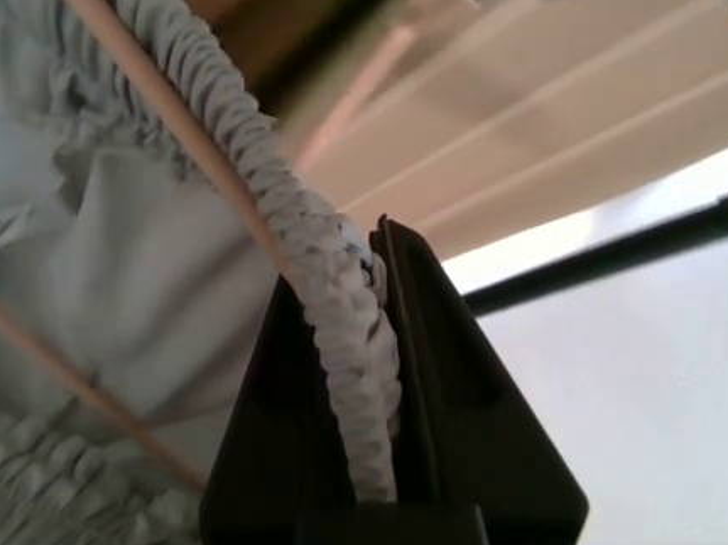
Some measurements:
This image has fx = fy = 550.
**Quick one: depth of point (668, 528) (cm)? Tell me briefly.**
The camera is separated from point (668, 528) by 89.8 cm.

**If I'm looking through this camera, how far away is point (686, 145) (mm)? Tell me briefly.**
In this image, the depth of point (686, 145) is roughly 861 mm.

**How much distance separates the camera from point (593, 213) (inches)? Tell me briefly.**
In this image, the depth of point (593, 213) is roughly 39.6 in.

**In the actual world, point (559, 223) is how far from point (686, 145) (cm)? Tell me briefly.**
The estimated distance from point (686, 145) to point (559, 223) is 24.2 cm.

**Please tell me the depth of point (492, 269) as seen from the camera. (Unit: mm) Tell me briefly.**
Relative to the camera, point (492, 269) sits at a depth of 1131 mm.

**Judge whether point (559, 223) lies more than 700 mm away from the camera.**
Yes.

